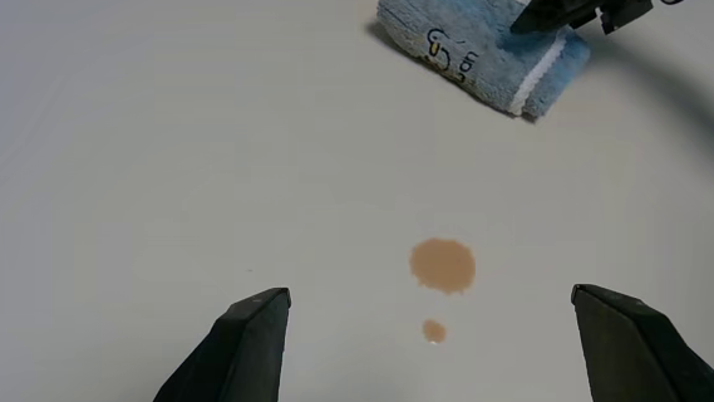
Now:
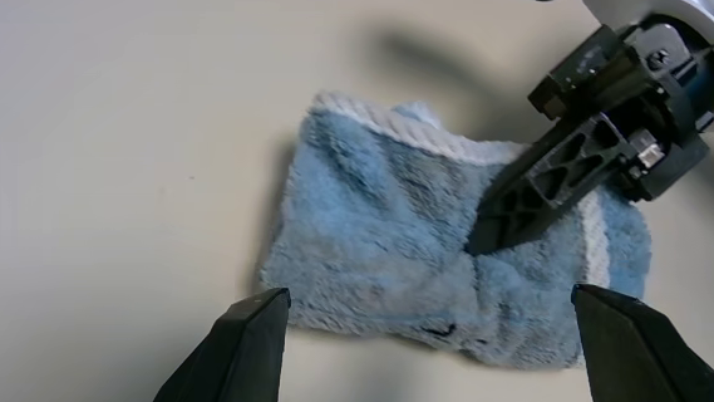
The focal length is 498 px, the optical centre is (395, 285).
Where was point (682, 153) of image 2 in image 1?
moved
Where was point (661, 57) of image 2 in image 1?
moved
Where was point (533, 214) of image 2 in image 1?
moved
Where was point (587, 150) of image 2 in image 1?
moved
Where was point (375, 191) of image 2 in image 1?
moved
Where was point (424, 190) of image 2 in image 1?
moved
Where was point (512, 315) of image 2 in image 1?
moved
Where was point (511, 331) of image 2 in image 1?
moved
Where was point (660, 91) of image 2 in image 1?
moved
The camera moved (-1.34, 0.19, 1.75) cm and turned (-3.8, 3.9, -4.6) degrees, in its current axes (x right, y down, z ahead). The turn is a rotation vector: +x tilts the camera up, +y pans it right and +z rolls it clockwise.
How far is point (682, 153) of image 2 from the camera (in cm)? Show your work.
In image 1: it moved, so can't triangulate
Estimated depth ≈ 21.8 cm
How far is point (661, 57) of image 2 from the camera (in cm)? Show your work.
In image 1: it moved, so can't triangulate
Estimated depth ≈ 20.3 cm
